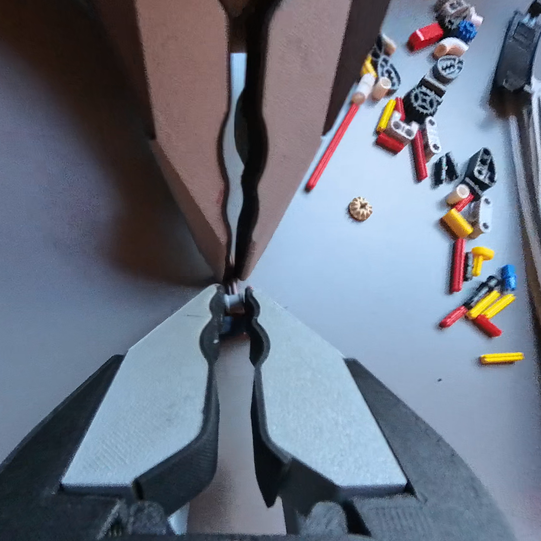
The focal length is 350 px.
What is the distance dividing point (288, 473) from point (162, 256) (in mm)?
116

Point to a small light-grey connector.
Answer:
(233, 300)

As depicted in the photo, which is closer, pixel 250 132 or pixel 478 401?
pixel 250 132

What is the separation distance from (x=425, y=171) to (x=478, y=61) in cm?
11.2

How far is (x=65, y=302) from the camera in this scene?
0.446 ft

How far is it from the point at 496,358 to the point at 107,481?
195 millimetres

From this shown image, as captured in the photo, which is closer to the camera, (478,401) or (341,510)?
(341,510)

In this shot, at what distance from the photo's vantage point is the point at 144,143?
0.570 feet

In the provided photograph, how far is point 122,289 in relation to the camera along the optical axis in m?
0.145

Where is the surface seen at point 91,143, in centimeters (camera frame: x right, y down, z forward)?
(-8.5, -5.8, 16.5)

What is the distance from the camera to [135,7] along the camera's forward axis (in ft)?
0.331

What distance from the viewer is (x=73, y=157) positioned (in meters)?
0.160

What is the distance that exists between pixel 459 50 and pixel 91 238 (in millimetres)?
255

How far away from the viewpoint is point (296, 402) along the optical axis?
0.079 metres

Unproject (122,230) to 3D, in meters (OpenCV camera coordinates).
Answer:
(-0.068, -0.017, 0.155)

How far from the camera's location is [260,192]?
5.27 inches

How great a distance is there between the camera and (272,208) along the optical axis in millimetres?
139

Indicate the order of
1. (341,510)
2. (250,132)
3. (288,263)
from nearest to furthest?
(341,510) → (250,132) → (288,263)
